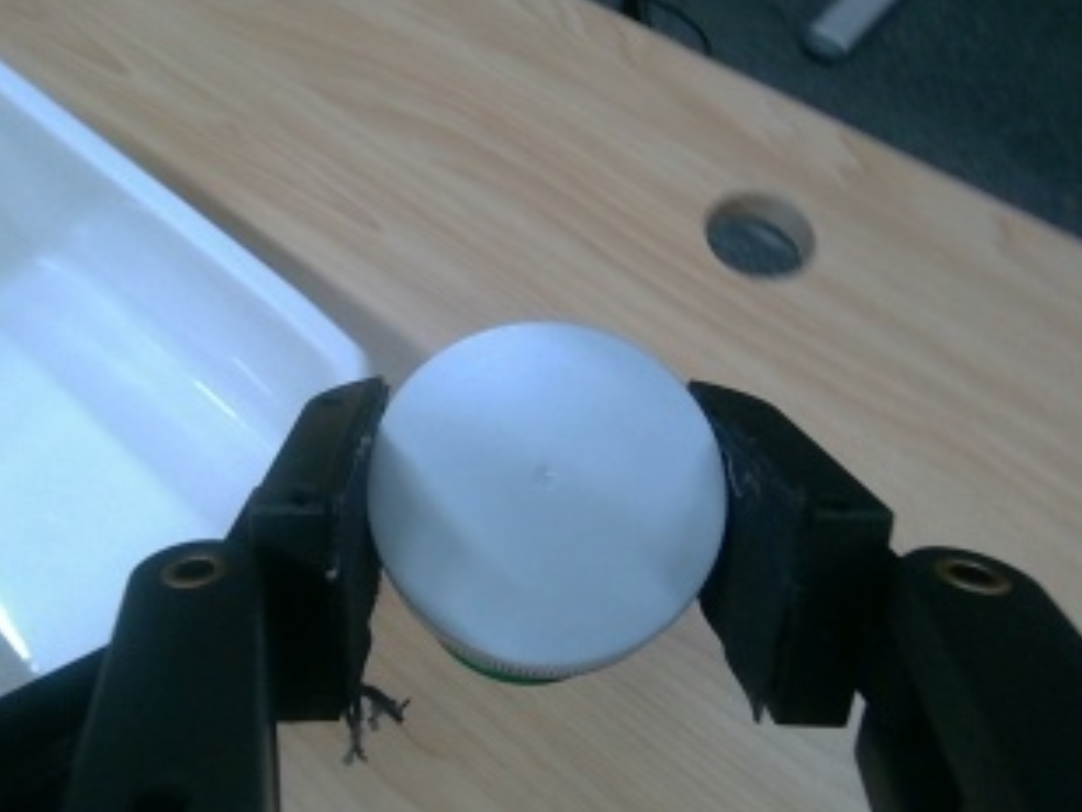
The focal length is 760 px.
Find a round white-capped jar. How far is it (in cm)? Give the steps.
Pixel: (544, 491)
Edge pixels: (406, 600), (686, 390)
Apparent size = sqrt((686 - 406)^2 + (600 - 390)^2) = 350 px
Physical size: about 4.0 cm
Distance = focal length * physical size / apparent size = 760 * 4.0 / 350 = 8.7 cm
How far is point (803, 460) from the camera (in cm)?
8.0
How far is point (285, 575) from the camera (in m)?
0.074
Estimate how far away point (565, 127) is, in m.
0.378
